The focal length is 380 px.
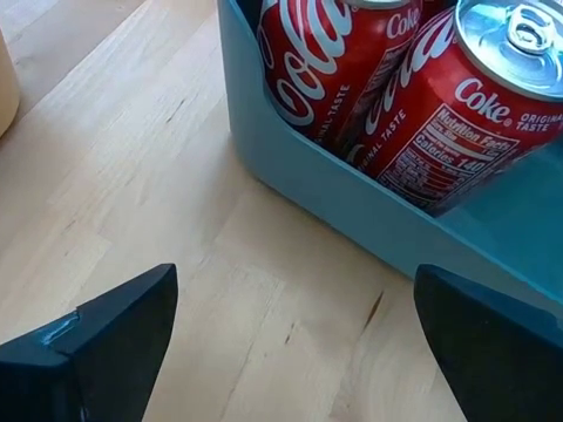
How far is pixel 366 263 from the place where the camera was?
229 mm

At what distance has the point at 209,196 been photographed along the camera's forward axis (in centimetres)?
22.4

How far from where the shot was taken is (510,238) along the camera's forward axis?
0.252 metres

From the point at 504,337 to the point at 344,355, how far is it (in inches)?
5.61

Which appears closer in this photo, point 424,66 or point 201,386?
point 424,66

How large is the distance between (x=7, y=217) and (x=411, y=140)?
20.5 centimetres

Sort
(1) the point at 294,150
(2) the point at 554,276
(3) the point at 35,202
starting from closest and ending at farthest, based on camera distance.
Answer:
1. (1) the point at 294,150
2. (3) the point at 35,202
3. (2) the point at 554,276

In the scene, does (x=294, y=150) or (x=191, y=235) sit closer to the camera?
(x=294, y=150)

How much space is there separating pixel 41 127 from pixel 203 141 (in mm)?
97

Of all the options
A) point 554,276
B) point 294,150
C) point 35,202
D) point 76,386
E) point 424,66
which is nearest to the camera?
point 76,386

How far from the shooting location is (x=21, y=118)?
0.709 ft

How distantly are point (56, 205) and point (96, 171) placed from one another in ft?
0.096

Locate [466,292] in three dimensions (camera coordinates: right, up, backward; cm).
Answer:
(4.0, -1.8, -8.6)

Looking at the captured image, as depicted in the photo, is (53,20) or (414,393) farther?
(53,20)

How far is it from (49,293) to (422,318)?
0.174 metres

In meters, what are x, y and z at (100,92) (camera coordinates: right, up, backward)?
(-0.117, 0.077, -0.236)

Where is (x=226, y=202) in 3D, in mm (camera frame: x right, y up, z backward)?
(-33, 5, -225)

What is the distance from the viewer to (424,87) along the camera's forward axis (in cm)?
14.4

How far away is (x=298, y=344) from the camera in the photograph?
0.201m

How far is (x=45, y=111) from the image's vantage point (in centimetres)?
22.1

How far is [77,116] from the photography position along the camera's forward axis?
0.738ft

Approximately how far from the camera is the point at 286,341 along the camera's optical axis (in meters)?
0.200

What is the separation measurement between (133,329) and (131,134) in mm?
179
